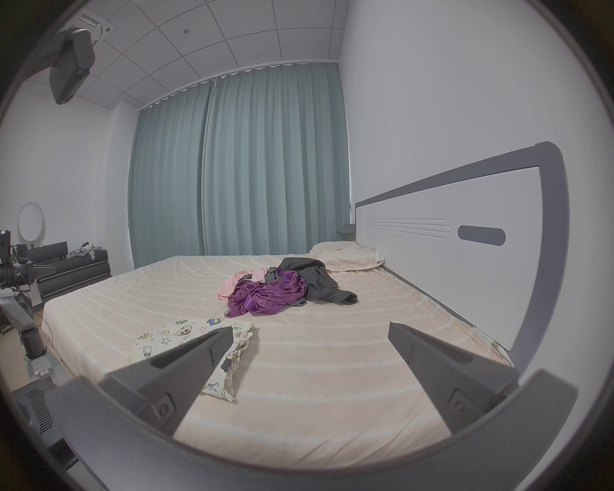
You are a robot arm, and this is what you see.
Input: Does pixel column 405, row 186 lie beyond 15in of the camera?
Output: Yes.
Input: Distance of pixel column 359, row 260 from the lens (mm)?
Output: ~958mm.
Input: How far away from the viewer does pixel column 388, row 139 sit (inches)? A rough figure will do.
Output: ~31in.
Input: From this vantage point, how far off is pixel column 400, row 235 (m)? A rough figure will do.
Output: ~0.74m.
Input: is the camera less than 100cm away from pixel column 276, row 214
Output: No.
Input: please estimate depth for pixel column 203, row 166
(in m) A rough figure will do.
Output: ~1.72m.
